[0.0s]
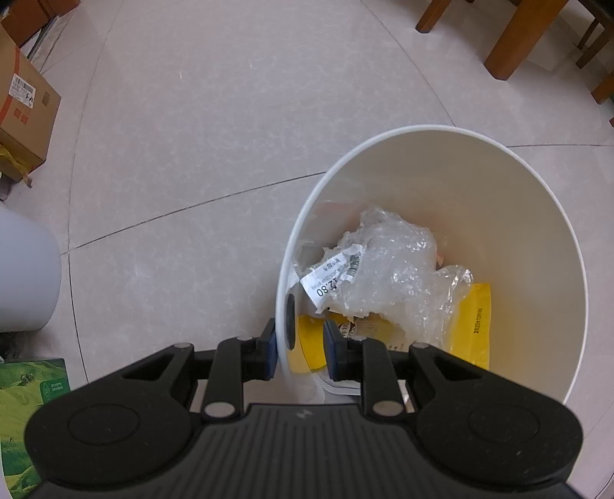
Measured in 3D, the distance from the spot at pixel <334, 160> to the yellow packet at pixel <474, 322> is 0.311 m.
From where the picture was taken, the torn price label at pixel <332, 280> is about 0.206 m away.
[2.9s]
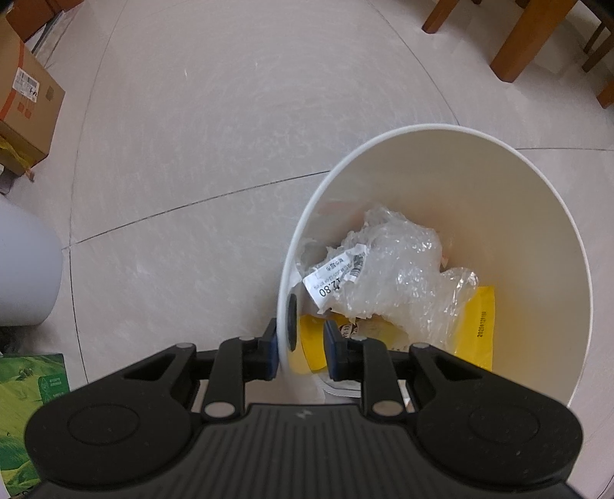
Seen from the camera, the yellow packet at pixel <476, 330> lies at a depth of 0.203 m.
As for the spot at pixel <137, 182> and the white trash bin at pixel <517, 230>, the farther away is the spot at pixel <137, 182>.
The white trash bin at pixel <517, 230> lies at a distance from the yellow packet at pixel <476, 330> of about 0.089 m.
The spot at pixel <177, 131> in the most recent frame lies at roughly 0.433 m from the camera.
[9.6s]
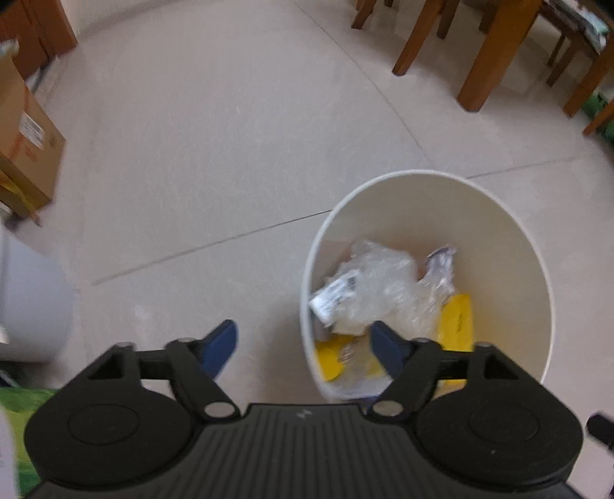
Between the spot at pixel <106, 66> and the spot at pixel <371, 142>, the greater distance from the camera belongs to the spot at pixel <106, 66>.
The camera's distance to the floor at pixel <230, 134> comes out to 0.555 m.
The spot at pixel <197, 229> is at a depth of 0.477 m.
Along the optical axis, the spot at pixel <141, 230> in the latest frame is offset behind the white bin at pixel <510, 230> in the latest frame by 0.254 m.
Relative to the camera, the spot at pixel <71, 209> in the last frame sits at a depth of 0.488 m.
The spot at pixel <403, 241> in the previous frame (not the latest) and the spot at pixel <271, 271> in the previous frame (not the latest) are 0.221 m apart.
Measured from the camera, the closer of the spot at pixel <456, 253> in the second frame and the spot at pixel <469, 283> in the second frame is the spot at pixel <469, 283> in the second frame.
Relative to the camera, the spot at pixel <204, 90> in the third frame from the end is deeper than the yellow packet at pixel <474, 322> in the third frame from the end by 0.242 m.
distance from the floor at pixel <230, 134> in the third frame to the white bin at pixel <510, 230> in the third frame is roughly 0.542 m
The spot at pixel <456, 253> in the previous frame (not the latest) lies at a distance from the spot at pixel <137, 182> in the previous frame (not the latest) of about 0.477 m.
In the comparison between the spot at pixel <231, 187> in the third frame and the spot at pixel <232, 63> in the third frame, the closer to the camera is the spot at pixel <231, 187> in the third frame.
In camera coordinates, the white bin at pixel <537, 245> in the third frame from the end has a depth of 0.166 m.
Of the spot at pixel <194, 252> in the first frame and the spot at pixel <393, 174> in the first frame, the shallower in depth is the spot at pixel <393, 174> in the first frame.
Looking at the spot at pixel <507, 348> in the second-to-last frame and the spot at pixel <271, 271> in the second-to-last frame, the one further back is the spot at pixel <271, 271> in the second-to-last frame.
